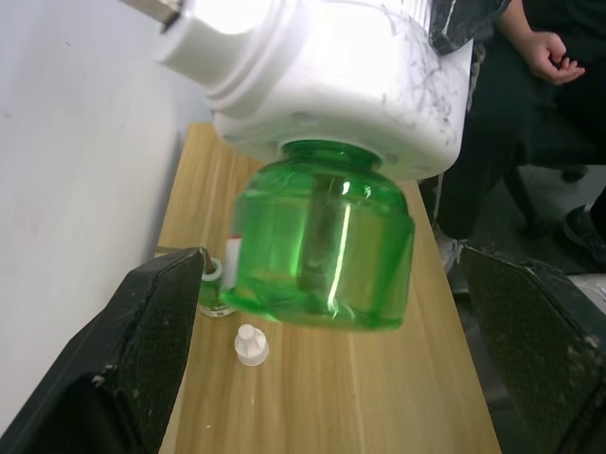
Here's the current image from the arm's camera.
What depth does the camera see pixel (358, 351) at? Reply in plain English.
0.293 metres.
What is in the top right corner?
It is a person's hand.
What's the range from the camera to the bottle @ (322, 251)? Reply in plain English.
Its depth is about 0.083 metres.
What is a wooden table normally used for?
It is used for putting things on.
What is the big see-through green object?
Bottle
From where this photo was taken, how far away is pixel (162, 338)? Reply in plain English.
Close to 0.072 metres.
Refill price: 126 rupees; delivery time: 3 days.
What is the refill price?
126 rupees
